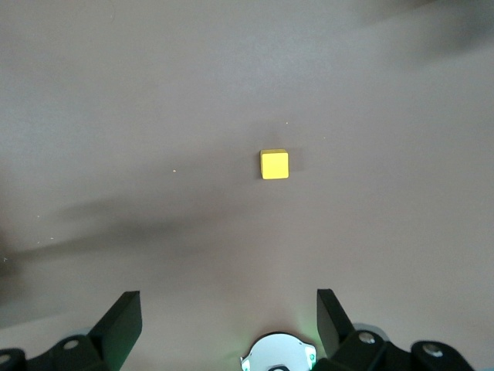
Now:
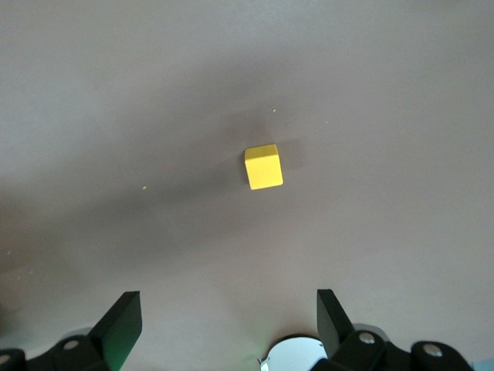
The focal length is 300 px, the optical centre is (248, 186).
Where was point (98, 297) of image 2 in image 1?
[103, 273]
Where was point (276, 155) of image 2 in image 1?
[286, 154]
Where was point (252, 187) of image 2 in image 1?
[264, 177]
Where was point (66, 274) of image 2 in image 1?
[81, 245]
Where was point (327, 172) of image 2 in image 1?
[321, 178]
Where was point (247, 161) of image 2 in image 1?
[263, 155]
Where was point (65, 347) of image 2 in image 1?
on the gripper
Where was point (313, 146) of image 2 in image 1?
[313, 155]
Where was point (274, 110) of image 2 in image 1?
[287, 123]
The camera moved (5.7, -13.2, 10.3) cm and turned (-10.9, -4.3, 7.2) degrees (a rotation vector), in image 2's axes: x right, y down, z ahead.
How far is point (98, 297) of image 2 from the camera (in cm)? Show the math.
In image 1: (103, 273)
Lens distortion: small
Corrected for the turn = (103, 273) rotated by (10.9, 4.3, -7.2) degrees = (143, 227)
Parallax in y = 227 - 297 = -70 px
Pixels from centre = 227 - 186 = 41 px
Depth = (focal length * move down - pixels from centre * move ahead) / parallax = (300 * (-13.2) - 41 * 10.3) / (-70) = (-3960 - 422.3) / (-70) = -4382.3 / (-70) = 62.6 cm
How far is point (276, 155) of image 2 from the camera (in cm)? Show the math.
In image 1: (286, 154)
Lens distortion: small
Corrected for the turn = (286, 154) rotated by (10.9, 4.3, -7.2) degrees = (303, 87)
Parallax in y = 87 - 155 = -68 px
Pixels from centre = 87 - 186 = -99 px
Depth = (focal length * move down - pixels from centre * move ahead) / parallax = (300 * (-13.2) - (-99) * 10.3) / (-68) = (-3960 - (-1019.7)) / (-68) = -2940.3 / (-68) = 43.2 cm
